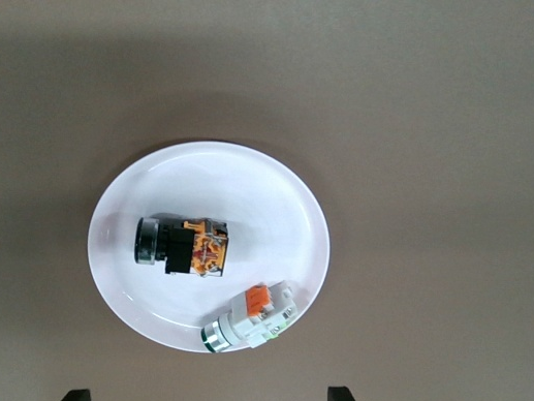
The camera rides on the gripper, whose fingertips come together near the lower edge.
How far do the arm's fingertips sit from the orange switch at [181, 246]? 14.3 cm from the fingertips.
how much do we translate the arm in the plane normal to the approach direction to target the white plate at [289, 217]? Go 5.4 cm to the right and 6.7 cm up.
